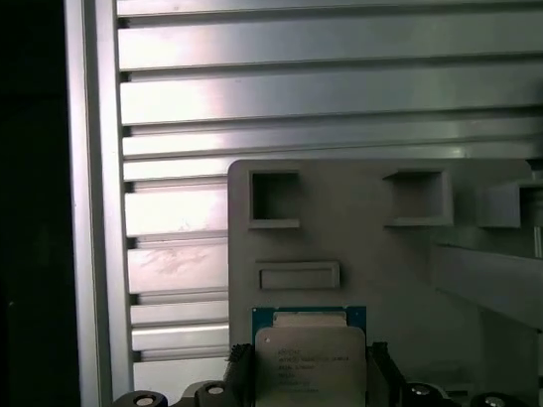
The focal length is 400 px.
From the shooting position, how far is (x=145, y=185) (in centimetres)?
28.5

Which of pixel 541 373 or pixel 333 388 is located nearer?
pixel 333 388

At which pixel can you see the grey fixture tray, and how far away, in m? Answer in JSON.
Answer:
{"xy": [366, 251], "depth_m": 0.274}

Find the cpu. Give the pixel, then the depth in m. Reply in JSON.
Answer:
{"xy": [309, 368], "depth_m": 0.149}

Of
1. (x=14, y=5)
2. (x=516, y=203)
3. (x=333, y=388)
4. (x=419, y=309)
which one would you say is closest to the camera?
(x=333, y=388)

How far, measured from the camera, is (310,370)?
0.149 metres

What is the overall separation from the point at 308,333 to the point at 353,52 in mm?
215

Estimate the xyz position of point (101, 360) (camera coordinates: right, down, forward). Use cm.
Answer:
(-11.9, 11.0, 27.8)

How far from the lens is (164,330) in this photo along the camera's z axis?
0.917 feet

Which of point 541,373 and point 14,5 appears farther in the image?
point 14,5

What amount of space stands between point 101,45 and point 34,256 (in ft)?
3.315

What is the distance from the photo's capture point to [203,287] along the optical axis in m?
0.280

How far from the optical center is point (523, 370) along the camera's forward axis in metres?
0.270

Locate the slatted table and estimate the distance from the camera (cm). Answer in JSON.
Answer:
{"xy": [317, 91], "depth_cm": 28.5}

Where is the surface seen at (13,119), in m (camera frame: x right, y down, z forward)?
(-0.717, -0.233, 1.110)

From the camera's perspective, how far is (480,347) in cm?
27.1

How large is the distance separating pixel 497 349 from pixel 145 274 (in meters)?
0.255

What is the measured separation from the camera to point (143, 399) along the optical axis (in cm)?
10.5

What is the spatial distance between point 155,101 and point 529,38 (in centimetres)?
28.0

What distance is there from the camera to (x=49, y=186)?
3.635 ft
